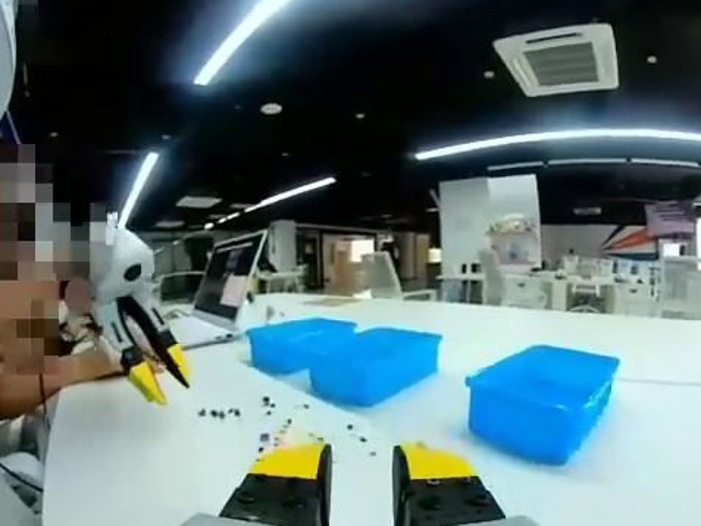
(1) Give me the range from the camera to pixel [563, 370]. (Unit: metres)
Solution: 0.29 metres
(2) Give me the range from the camera to pixel [407, 125]. (Unit: metres)
Solution: 3.45 metres
(3) Give me the range from the camera to pixel [212, 322]. (Unit: metres)
Solution: 0.75 metres
(4) Give me the range from the camera to pixel [512, 87]. (Unit: metres)
Solution: 2.32 metres
